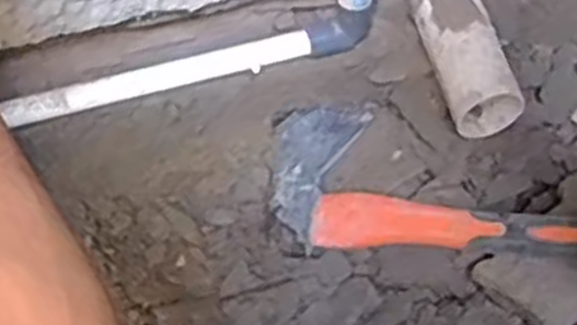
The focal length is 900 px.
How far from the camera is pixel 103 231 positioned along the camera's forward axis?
839 millimetres

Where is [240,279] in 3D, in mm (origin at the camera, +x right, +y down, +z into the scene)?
(-43, 105, 810)

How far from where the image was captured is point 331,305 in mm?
750

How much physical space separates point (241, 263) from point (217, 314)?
56mm

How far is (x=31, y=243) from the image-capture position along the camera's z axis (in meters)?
0.360

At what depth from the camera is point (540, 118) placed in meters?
0.804

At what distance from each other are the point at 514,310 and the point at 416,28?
10.40 inches

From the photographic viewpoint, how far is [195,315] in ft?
2.513

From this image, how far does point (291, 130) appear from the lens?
81.9 cm

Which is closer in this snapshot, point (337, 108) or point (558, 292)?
point (558, 292)

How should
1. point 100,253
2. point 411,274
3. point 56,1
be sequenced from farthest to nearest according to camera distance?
point 100,253 → point 411,274 → point 56,1

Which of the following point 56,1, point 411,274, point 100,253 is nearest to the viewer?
point 56,1

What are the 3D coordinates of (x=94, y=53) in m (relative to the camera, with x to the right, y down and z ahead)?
(-0.159, -0.089, 0.774)

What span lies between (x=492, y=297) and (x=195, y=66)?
314 mm

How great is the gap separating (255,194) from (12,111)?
0.217 meters

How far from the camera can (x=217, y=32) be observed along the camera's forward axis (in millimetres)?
786

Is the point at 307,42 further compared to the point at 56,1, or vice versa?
the point at 307,42

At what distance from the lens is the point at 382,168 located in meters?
0.796

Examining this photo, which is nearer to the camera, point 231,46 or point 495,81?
point 495,81

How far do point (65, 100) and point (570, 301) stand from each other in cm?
43.7

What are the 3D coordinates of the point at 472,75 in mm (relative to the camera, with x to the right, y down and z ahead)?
(150, -71, 726)

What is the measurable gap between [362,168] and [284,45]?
0.425 feet

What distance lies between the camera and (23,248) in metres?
0.357
